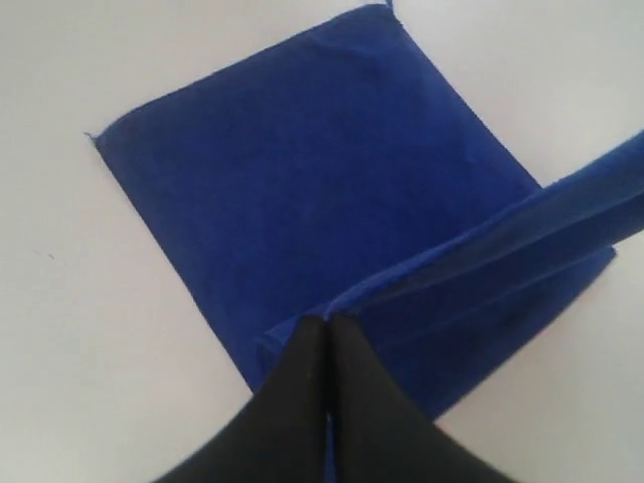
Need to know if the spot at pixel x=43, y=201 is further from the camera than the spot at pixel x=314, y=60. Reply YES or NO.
NO.
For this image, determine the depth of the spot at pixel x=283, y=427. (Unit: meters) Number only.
0.072
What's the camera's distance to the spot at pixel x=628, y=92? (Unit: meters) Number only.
0.489
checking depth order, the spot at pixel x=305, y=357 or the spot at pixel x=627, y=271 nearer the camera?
spot at pixel x=305, y=357
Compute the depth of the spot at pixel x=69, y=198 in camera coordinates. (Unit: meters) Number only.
0.387
